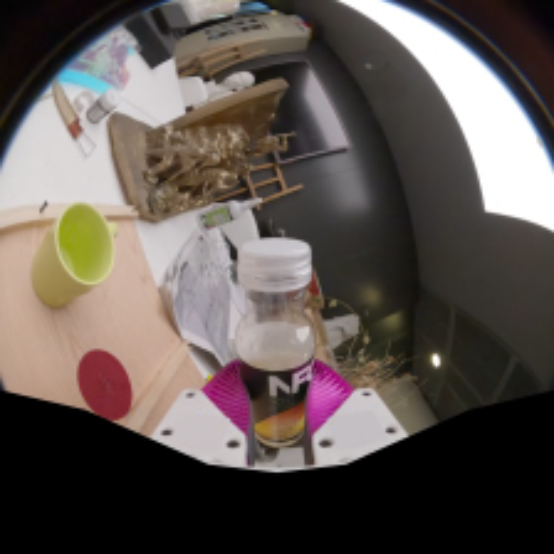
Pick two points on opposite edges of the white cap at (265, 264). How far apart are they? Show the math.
True size ~ 3.3 cm
Opposite edges: (238, 264), (310, 264)
Size in pixels = 310 - 238 = 72 px
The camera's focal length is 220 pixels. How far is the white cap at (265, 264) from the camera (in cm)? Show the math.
Distance = focal length * true size / size in pixels = 220 * 3.3 / 72 = 10.1 cm
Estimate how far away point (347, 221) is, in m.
2.40
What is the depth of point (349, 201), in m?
2.33
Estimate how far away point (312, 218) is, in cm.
237.4
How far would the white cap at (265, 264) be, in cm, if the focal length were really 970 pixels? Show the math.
Distance = focal length * true size / size in pixels = 970 * 3.3 / 72 = 44.5 cm
